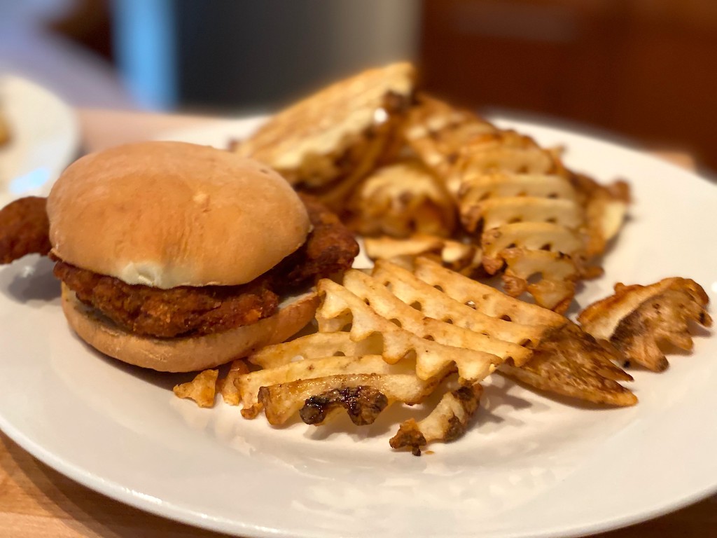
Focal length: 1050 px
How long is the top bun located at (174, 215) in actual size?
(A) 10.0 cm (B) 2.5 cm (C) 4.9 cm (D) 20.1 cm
A
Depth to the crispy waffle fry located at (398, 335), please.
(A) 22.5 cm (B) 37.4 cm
B
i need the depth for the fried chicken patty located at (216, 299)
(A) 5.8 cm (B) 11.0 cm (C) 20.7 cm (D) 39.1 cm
D
